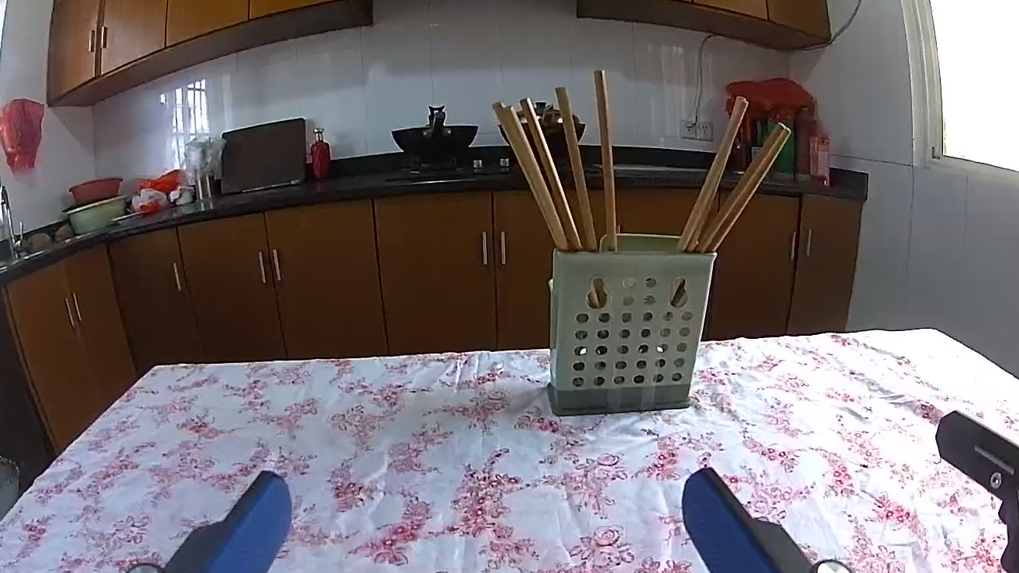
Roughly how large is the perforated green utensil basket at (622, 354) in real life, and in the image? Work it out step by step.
True size ≈ 15.6 cm
Edges: (630, 410), (634, 234)
Size in the image = √((634 − 630)² + (410 − 234)²) = 176 px
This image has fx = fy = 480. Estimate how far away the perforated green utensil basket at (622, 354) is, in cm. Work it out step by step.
Distance = focal length × true size ÷ size in the image = 480 × 15.6 ÷ 176 = 42.5 cm
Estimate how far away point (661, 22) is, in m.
1.68
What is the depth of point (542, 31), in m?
1.74
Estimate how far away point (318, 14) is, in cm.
143.4
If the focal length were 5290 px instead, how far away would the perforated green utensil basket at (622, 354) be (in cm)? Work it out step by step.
Distance = focal length × true size ÷ size in the image = 5290 × 15.6 ÷ 176 = 468.9 cm
